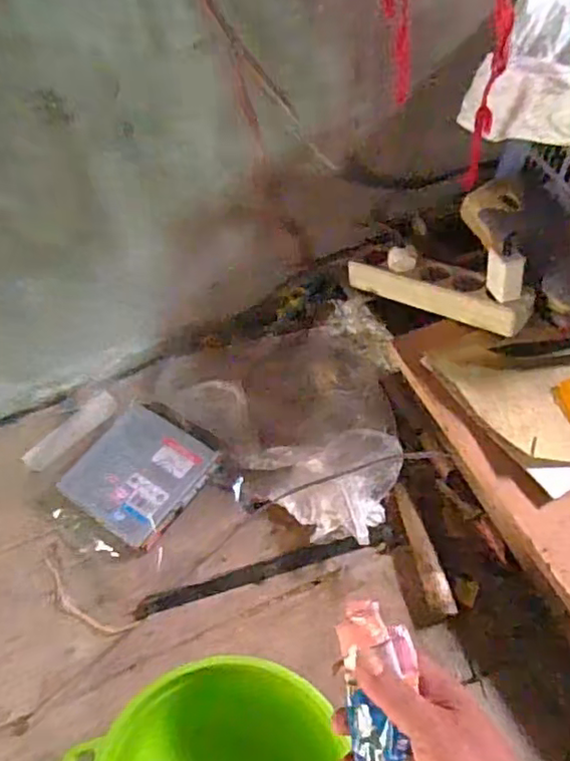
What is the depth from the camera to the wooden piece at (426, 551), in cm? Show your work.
Edge pixels: (397, 483), (446, 617)
True span across the view ≈ 14.6 cm
Span in pixels = √((446 - 397)² + (617 - 483)²) = 143 px
Focal length ≈ 630 px
Distance from the camera = focal length × true span / span in pixels = 630 × 14.6 / 143 = 64.3 cm
